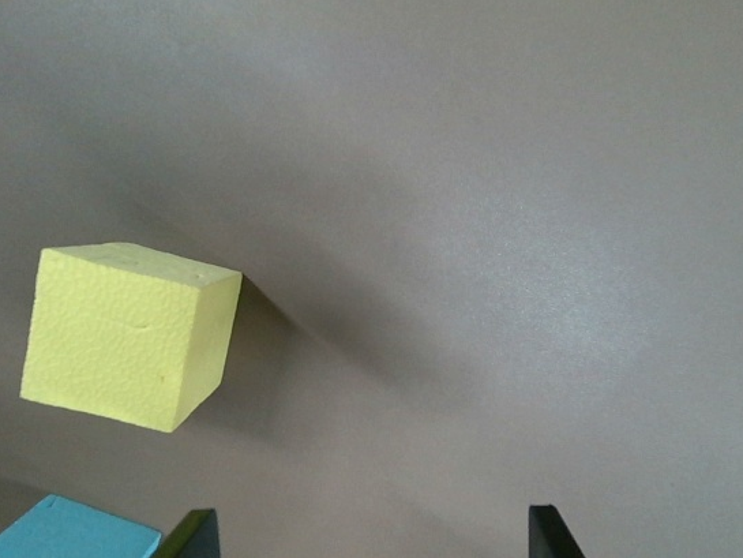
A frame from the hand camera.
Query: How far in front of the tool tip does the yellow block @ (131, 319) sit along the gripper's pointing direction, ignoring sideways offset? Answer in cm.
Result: 4.5cm
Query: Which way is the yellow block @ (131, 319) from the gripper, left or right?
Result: left
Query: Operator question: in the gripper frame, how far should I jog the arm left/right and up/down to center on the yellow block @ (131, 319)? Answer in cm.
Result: 9.5cm to the left, 5.6cm up
